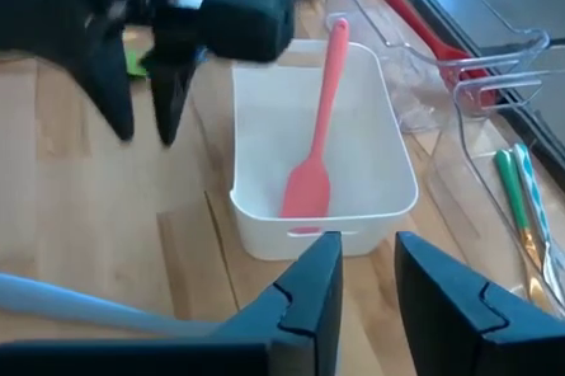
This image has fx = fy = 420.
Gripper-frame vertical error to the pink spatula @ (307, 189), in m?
Down 0.077 m.

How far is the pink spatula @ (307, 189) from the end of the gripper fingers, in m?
0.253 m.

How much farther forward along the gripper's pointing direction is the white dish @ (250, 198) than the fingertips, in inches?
9.8 in.

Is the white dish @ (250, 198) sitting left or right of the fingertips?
Left.

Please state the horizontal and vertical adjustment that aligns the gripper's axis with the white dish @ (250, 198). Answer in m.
Left 0.089 m, down 0.090 m.

